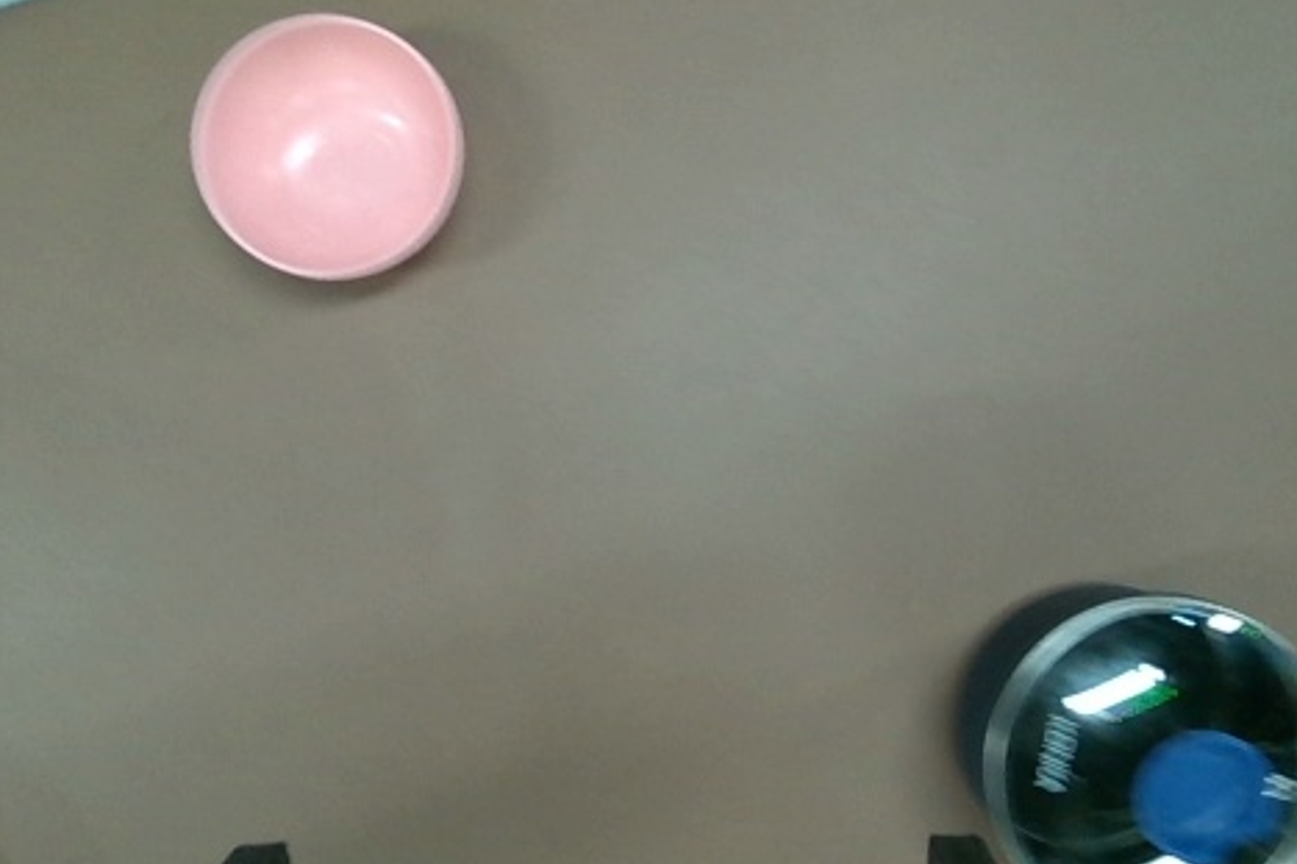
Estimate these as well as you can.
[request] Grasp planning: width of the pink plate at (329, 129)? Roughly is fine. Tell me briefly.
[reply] Close to 0.14 meters.
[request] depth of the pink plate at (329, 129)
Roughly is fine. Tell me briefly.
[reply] I'd say 0.60 meters.
